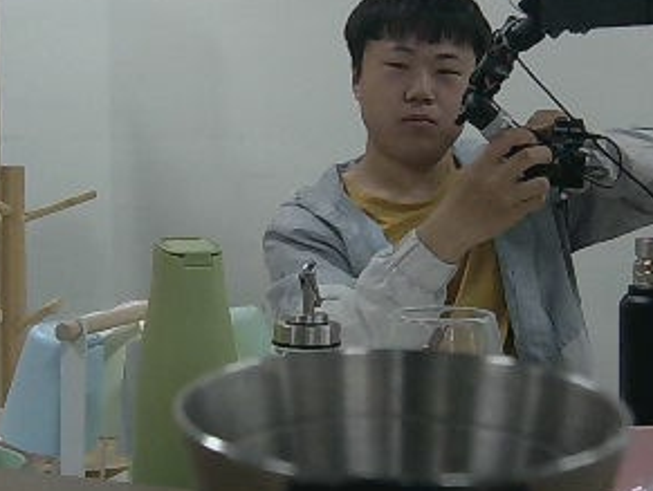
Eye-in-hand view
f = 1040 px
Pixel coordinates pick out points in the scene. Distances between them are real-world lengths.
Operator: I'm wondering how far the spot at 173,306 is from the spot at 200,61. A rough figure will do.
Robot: 2.1 m
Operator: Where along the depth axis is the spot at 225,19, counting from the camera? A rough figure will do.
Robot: 2.6 m
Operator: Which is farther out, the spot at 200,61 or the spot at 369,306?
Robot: the spot at 200,61
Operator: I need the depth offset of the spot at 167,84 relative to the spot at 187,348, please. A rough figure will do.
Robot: 2.0 m
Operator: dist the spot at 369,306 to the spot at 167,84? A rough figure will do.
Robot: 1.5 m
